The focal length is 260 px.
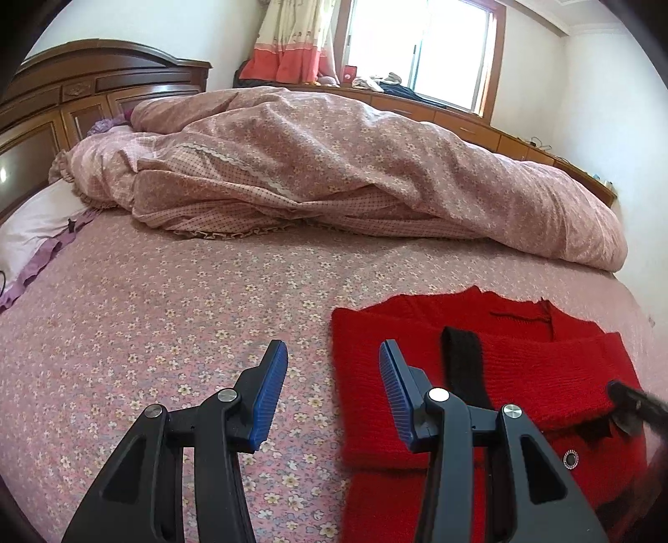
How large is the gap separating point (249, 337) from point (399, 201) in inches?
10.12

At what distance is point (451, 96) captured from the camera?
184.6 cm

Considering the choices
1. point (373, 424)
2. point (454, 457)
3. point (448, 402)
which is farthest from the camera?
point (373, 424)

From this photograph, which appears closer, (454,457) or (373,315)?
(454,457)

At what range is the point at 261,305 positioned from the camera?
261 mm

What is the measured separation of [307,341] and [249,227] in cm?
20.8

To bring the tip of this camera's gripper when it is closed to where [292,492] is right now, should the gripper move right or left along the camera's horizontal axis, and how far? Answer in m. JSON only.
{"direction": "left", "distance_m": 0.027}

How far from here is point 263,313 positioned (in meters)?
0.252

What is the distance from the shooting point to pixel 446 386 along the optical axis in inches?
7.04

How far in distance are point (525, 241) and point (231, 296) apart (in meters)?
0.499

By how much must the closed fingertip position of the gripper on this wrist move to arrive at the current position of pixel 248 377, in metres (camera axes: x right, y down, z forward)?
(-0.032, 0.002, -0.043)

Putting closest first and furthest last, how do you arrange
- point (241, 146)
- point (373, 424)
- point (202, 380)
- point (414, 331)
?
point (373, 424) → point (202, 380) → point (414, 331) → point (241, 146)

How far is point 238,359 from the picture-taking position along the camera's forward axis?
0.206 metres

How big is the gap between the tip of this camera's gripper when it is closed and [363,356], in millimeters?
74

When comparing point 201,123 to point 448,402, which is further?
point 201,123

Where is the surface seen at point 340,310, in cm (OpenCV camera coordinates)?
(0.5, 2.8, 23.6)

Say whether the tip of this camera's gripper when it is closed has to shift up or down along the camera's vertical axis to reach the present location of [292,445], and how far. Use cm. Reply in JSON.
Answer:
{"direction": "down", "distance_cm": 8.3}

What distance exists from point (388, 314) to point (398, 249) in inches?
5.18

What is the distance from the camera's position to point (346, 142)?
0.328m

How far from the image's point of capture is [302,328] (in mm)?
245

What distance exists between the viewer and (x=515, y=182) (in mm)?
328

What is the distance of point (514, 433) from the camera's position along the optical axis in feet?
0.173

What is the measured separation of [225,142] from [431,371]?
0.394 m

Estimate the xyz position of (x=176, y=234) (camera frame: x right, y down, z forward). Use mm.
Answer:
(-243, -72, 338)

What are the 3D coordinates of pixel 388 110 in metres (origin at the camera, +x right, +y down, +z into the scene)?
(0.419, -1.337, 1.662)

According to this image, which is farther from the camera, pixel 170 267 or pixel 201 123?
pixel 201 123

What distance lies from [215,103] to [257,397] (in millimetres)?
722
